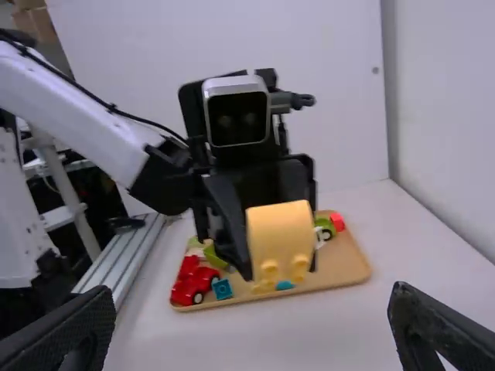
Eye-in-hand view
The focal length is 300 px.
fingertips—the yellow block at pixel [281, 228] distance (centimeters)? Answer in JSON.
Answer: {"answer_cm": 5.8}
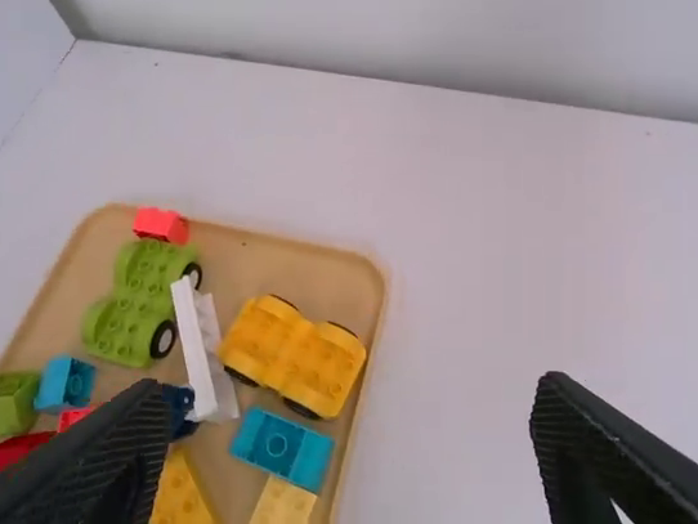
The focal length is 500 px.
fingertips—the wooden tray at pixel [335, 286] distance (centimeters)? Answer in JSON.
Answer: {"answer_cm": 29.4}
